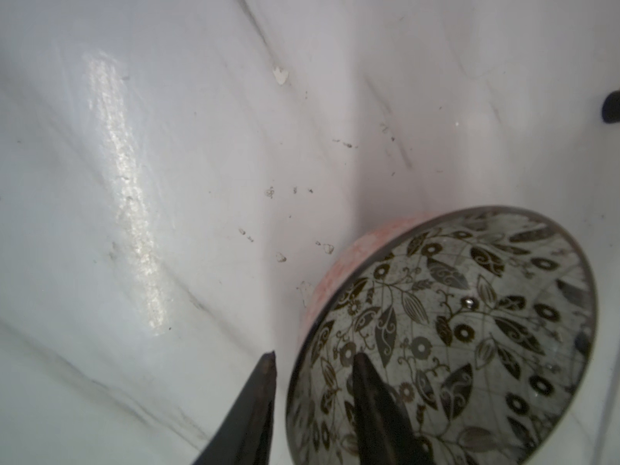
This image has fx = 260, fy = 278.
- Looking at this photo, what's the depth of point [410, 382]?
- 13.7 centimeters
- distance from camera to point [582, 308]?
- 9.6 centimeters
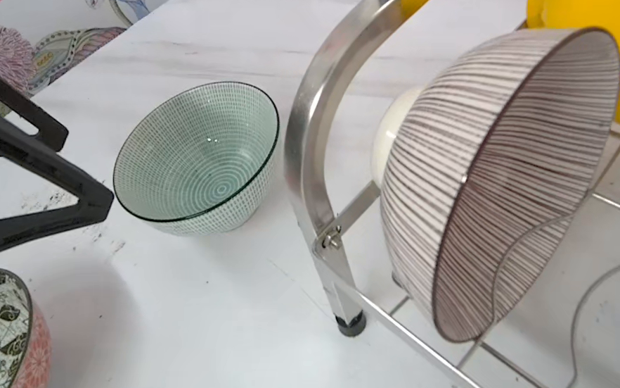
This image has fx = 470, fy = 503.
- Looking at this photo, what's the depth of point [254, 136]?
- 33.5 centimeters
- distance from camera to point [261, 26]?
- 47.8 centimeters
